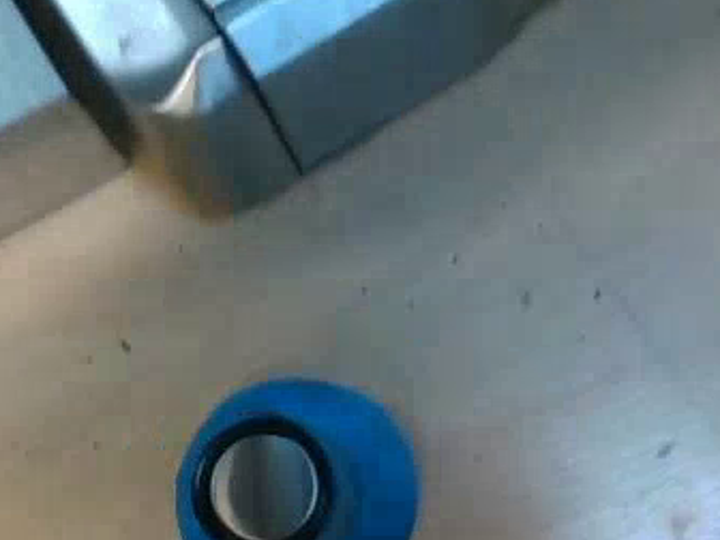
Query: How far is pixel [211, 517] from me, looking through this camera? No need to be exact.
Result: Approximately 0.22 metres
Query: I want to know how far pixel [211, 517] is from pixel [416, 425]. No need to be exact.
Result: Approximately 0.08 metres
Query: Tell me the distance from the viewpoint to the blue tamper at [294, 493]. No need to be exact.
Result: Approximately 0.22 metres
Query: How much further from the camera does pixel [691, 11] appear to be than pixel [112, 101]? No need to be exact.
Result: Approximately 0.05 metres
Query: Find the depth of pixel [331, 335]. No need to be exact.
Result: Approximately 0.30 metres
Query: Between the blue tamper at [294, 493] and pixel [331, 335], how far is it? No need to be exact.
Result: Approximately 0.08 metres
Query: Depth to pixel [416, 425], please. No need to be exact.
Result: Approximately 0.29 metres
